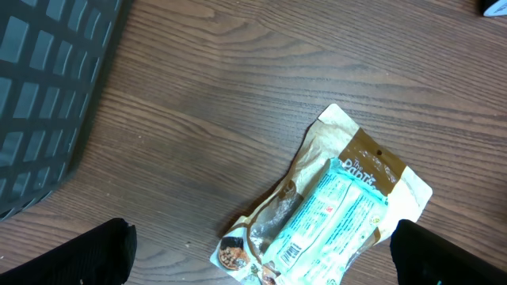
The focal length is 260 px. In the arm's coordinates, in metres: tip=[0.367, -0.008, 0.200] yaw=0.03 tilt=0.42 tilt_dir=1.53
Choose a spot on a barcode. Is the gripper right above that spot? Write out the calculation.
Barcode: at (292, 253)
Going straight down, the gripper lands at: (248, 165)
Offset right in the picture ≈ 0.044 m
Offset up in the picture ≈ -0.082 m
Picture right, in the arm's axes = (cos(yaw), sin(yaw)) = (cos(0.03), sin(0.03)) = (1.000, 0.030)
Picture up, in the arm's axes = (-sin(yaw), cos(yaw)) = (-0.030, 1.000)
Move = offset right · picture right + offset up · picture up = 0.044 · (1.000, 0.030) + (-0.082) · (-0.030, 1.000) = (0.046, -0.081) m
New position = tip + move = (0.367, -0.008) + (0.046, -0.081) = (0.413, -0.089) m
Length of the move = √(0.046² + (-0.081)²) = 0.093 m
Lined up (within 0.02 m)? 0.093 ≥ 0.02, so no
